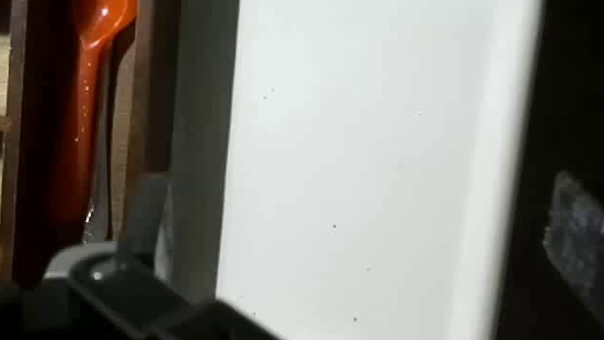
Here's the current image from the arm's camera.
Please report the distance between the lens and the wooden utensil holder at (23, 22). 35.5 centimeters
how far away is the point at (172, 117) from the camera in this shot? 40.3 centimeters
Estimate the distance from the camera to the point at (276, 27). 39.3 centimeters
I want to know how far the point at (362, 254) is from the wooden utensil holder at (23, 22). 22.2 centimeters
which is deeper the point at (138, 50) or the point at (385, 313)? The point at (385, 313)
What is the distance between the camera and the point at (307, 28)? 39.1 centimeters
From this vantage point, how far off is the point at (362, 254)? 40.5 centimeters
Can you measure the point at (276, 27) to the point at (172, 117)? 7.9 centimeters
